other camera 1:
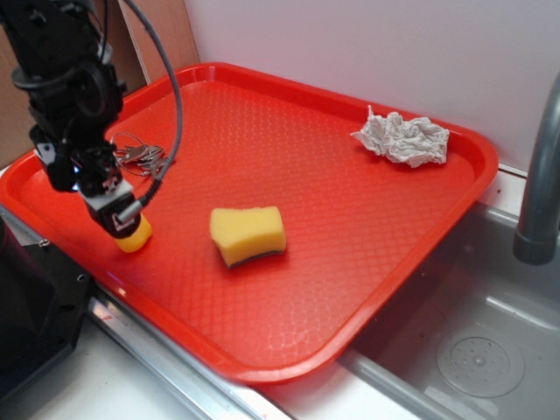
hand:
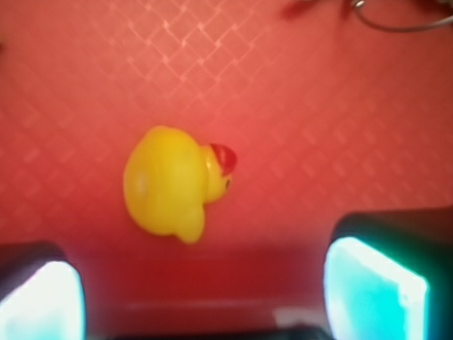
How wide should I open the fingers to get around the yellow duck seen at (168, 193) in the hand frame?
The estimated width of the yellow duck seen at (168, 193) in the hand frame is 1.1 in.
